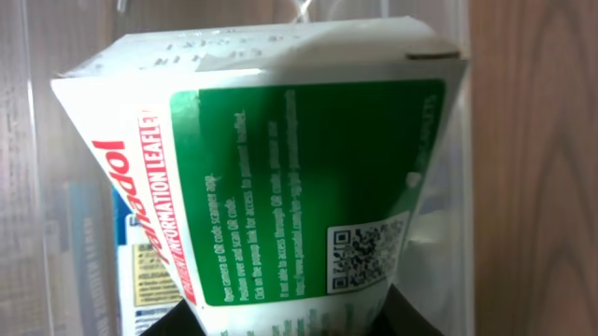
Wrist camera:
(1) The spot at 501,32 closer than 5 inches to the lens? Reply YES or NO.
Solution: NO
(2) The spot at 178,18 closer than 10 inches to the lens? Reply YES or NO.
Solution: YES
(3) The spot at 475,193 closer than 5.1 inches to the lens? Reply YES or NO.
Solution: NO
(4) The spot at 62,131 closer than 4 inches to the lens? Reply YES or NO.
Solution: NO
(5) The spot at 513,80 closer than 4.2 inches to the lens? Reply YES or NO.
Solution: NO
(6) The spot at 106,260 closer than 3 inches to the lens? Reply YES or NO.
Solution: NO
